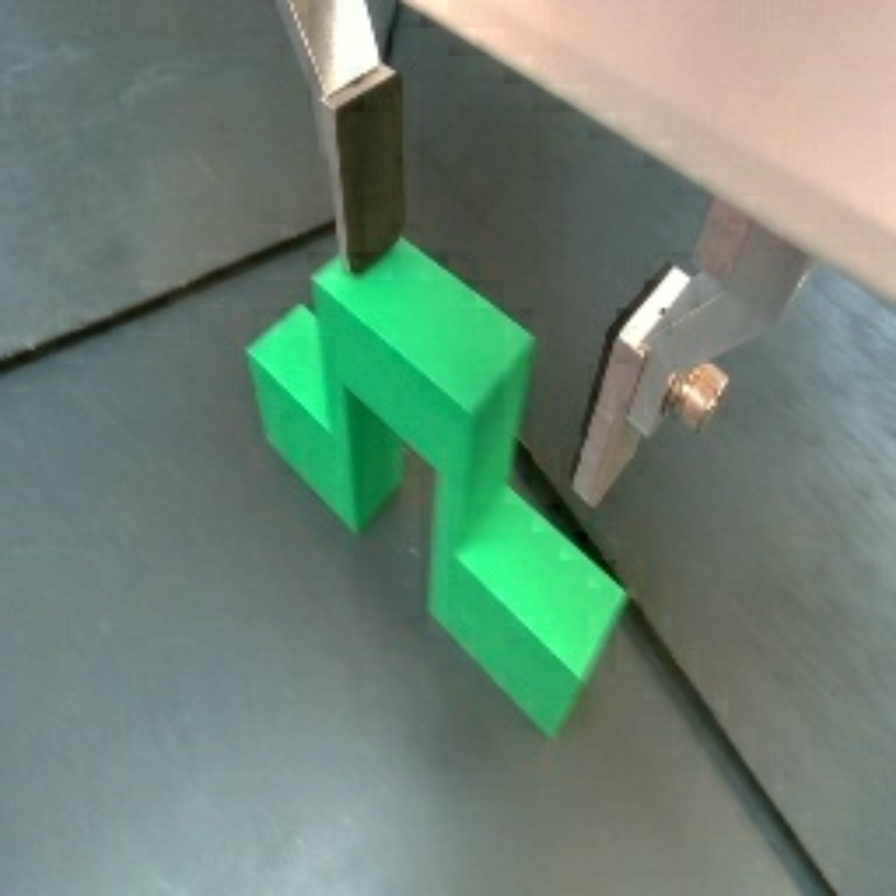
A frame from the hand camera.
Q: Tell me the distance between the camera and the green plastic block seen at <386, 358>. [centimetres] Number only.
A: 15.8
